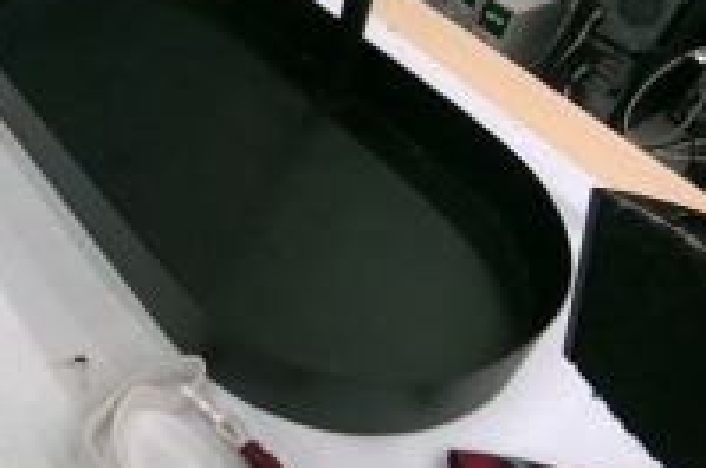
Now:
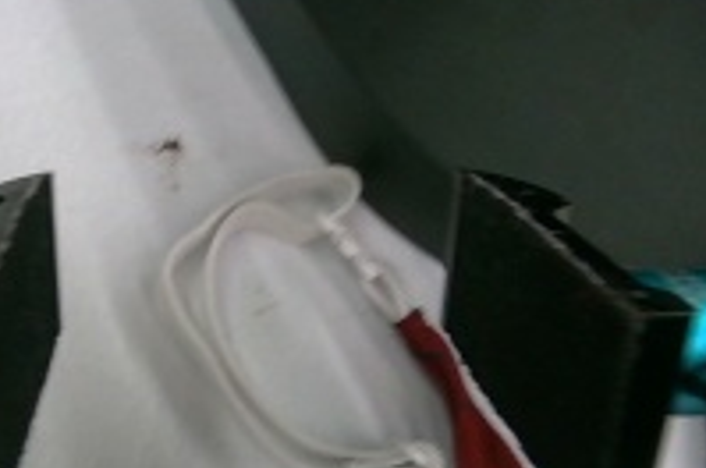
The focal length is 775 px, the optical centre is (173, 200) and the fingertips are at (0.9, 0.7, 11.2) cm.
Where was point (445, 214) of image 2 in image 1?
[260, 374]
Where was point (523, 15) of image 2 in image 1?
[301, 249]
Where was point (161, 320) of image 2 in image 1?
out of view
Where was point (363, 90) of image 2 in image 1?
[195, 302]
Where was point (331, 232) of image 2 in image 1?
[191, 397]
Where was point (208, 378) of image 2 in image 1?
out of view
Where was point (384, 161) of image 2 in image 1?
[220, 351]
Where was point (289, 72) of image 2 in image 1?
[151, 301]
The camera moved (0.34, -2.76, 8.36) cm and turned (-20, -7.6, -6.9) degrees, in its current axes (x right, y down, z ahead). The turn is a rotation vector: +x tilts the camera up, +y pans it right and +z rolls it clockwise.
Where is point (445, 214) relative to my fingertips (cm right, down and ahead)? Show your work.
Same point in image 1: (260, 374)
Lens distortion: small
Corrected for the turn = (260, 374) rotated by (20, 7.6, 6.9) degrees = (359, 117)
Shift in y = 117 - 214 = -97 px
Pixels from centre = 117 - 200 = -83 px
Depth = (focal length × move down - pixels from centre × move ahead) / shift = (775 × (-2.76) - (-83) × 8.36) / (-97) = (-2139 - (-693.88)) / (-97) = -1445.12 / (-97) = 14.9 cm
Right of the camera = (x - centre x) × depth / focal length = (445 - 173) × 14.9 / 775 = 5.2 cm
Down from the camera = (y - centre y) × depth / focal length = (214 - 200) × 14.9 / 775 = 0.3 cm
Offset = (right, down, depth) - fingertips = (5.2, 0.3, 14.9) - (0.9, 0.7, 11.2) = (4.3, -0.4, 3.7) cm
Between the fingers? no
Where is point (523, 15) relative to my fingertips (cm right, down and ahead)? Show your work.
Same point in image 1: (301, 249)
Lens distortion: small
Corrected for the turn = (301, 249) rotated by (20, 7.6, 6.9) degrees = (427, -7)
Shift in x = 427 - 523 = -96 px
Pixels from centre = 427 - 173 = 254 px
Depth = (focal length × move right - pixels from centre × move ahead) / shift = (775 × 0.34 - 254 × 8.36) / (-96) = (263.5 - 2123.44) / (-96) = -1859.94 / (-96) = 19.4 cm
Right of the camera = (x - centre x) × depth / focal length = (523 - 173) × 19.4 / 775 = 8.8 cm
Down from the camera = (y - centre y) × depth / focal length = (15 - 200) × 19.4 / 775 = -4.6 cm
Offset = (right, down, depth) - fingertips = (8.8, -4.6, 19.4) - (0.9, 0.7, 11.2) = (7.9, -5.3, 8.2) cm
Between the fingers? no
